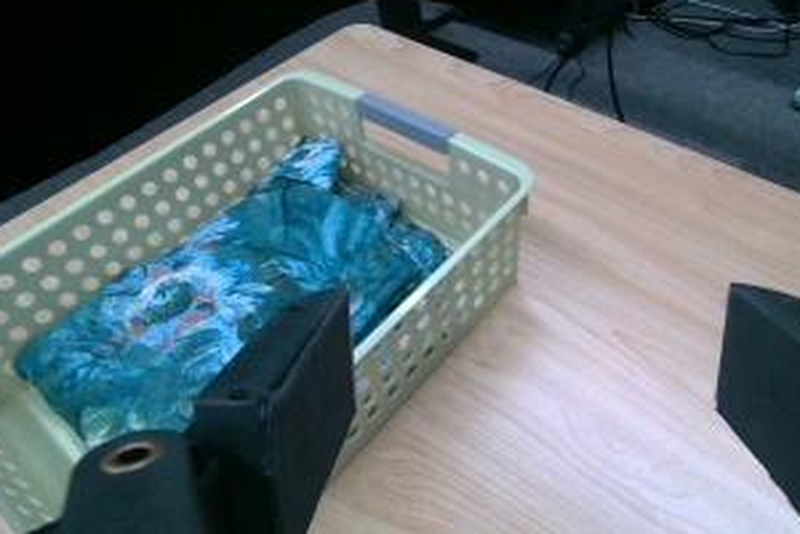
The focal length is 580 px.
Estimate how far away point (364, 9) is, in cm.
193.1
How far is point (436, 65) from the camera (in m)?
0.55
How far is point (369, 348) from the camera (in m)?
0.26
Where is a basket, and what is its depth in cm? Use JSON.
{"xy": [4, 449], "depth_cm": 31.5}
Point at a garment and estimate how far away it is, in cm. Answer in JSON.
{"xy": [313, 236], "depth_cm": 37.5}
